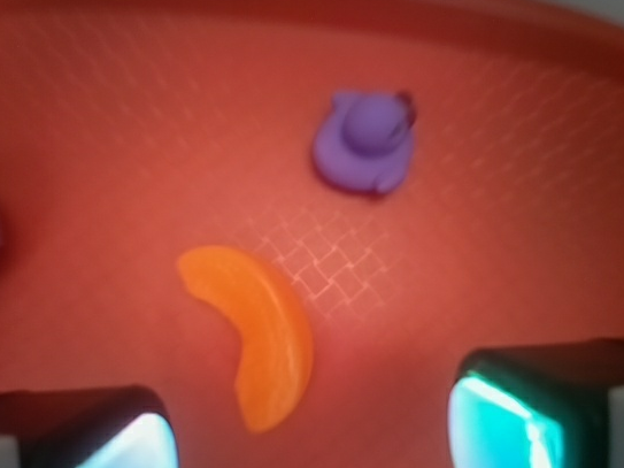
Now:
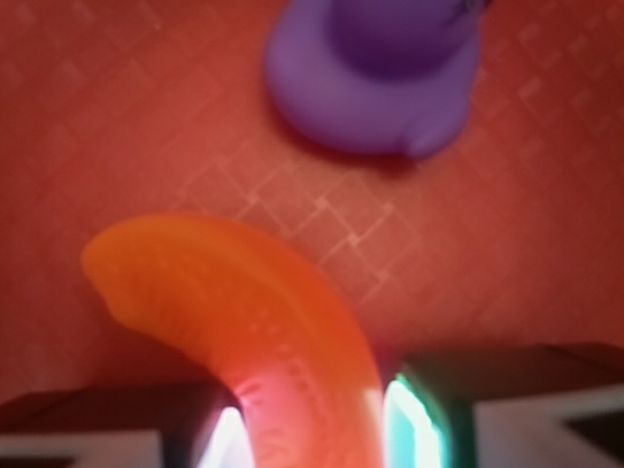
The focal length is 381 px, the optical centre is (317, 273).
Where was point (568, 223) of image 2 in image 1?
[469, 228]
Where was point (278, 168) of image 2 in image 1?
[316, 196]
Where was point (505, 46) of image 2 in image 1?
[434, 136]
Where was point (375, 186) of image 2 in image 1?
[364, 206]
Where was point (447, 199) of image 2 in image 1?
[401, 214]
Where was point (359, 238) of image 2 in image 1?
[355, 231]
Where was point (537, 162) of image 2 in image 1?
[451, 196]
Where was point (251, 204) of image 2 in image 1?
[302, 212]
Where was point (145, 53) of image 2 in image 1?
[252, 139]
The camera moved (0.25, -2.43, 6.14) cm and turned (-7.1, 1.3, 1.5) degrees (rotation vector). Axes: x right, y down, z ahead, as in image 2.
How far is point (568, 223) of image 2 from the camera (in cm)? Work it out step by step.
In image 1: (469, 228)
Lens distortion: too large to triangulate
Depth ≈ 7.0 cm
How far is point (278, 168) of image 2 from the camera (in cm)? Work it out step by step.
In image 1: (316, 196)
Lens distortion: small
Without the rotation = (316, 196) rotated by (7.1, -1.3, -1.5) degrees = (304, 145)
Shift in x = 304 − 278 = 26 px
Pixels from centre = 304 − 317 = -13 px
Depth = (focal length × move right − pixels from centre × move ahead) ÷ shift = (381 × 0.25 − (-13) × 6.14) ÷ 26 = (95.25 − (-79.82)) ÷ 26 = 175.07 ÷ 26 = 6.7 cm
